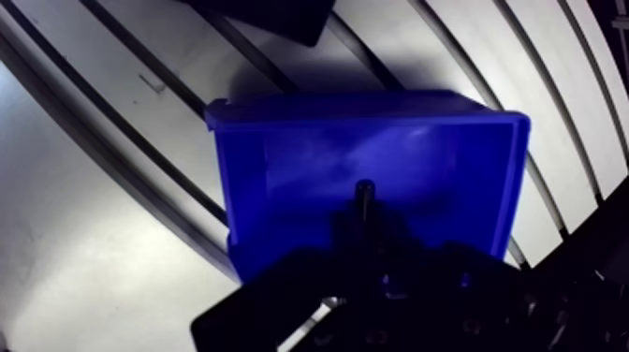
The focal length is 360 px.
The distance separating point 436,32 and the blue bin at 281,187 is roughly 5.9 inches.
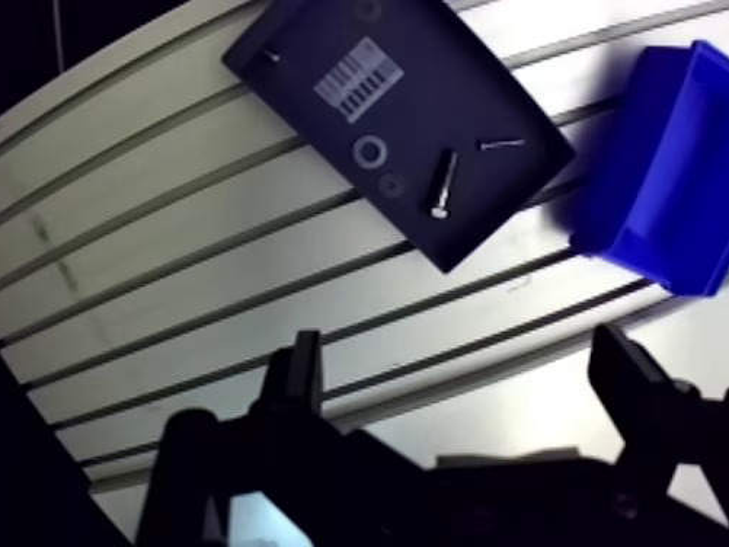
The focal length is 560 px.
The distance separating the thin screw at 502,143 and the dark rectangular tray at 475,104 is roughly 1.3 inches.
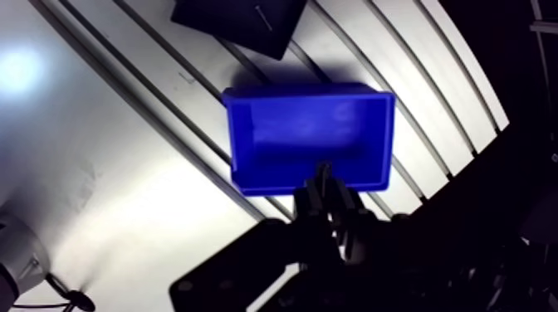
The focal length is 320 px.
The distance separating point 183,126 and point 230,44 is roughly 4.5 inches.
